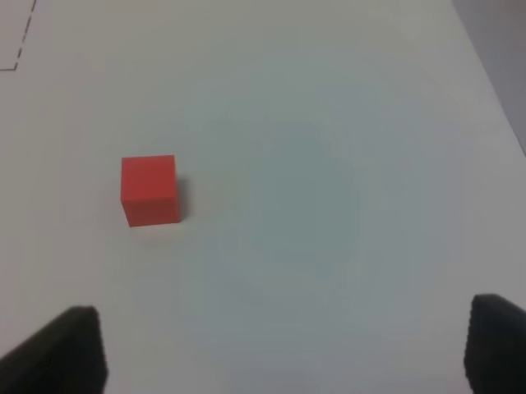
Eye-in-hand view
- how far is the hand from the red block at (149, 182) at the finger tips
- 27.6 cm
